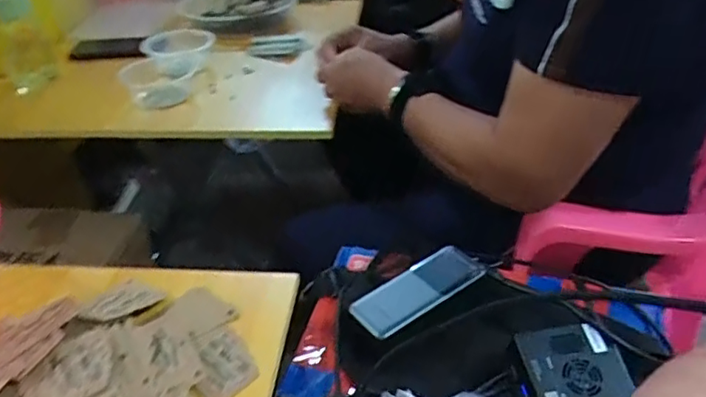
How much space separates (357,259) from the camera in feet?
2.14

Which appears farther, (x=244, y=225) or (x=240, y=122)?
(x=244, y=225)

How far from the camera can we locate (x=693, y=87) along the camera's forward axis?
1.998 feet

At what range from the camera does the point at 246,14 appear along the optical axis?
1136 millimetres

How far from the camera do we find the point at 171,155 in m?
1.44

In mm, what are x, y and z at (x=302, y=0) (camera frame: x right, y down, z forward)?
(-112, -438, 1294)

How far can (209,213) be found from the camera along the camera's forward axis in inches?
60.52

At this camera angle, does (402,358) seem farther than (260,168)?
No

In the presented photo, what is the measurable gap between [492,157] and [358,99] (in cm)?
22.0

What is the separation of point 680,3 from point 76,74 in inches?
38.42

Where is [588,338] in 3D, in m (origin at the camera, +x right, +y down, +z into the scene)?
(0.187, 0.111, 0.466)

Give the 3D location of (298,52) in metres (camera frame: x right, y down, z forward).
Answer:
(-0.100, -0.271, 1.083)

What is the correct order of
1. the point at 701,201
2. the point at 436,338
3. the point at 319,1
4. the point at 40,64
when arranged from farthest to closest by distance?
the point at 319,1, the point at 40,64, the point at 701,201, the point at 436,338

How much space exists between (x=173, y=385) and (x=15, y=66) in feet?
2.61

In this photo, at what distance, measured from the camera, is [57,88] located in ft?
3.36

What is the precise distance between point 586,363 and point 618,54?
0.26 m

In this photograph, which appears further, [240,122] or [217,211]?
[217,211]

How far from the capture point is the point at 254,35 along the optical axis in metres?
1.17

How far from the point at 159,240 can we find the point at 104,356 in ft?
3.88

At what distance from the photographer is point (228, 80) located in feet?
3.35

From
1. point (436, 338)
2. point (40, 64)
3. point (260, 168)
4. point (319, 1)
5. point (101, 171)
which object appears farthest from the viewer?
point (101, 171)

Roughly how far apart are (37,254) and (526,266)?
0.68 metres

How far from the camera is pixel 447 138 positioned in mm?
654
